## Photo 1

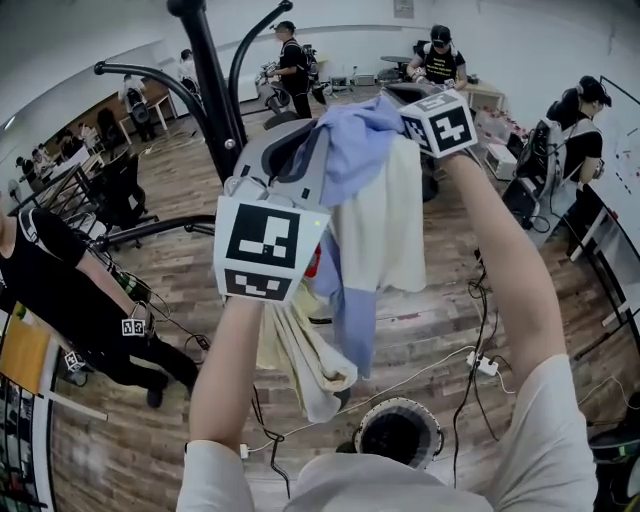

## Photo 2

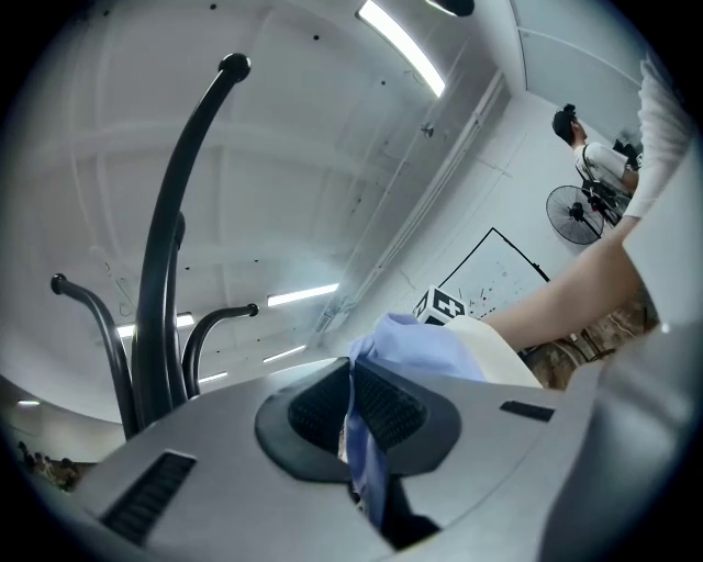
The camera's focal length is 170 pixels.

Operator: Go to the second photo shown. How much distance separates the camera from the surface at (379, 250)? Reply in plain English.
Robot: The surface at (379, 250) is at a depth of 3.33 meters.
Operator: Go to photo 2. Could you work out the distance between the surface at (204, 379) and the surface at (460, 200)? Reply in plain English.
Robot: The Euclidean distance from the surface at (204, 379) to the surface at (460, 200) measures 6.12 meters.
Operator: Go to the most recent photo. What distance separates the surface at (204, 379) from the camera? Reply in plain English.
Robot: Along the camera's viewing axis, the surface at (204, 379) is 2.68 meters out.
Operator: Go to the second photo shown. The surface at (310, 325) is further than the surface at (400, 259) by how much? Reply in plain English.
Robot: The offset in depth of the surface at (310, 325) relative to the surface at (400, 259) is 1.71 meters.
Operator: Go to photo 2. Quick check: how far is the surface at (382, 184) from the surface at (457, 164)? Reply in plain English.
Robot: The estimated distance from the surface at (457, 164) to the surface at (382, 184) is 1.35 meters.
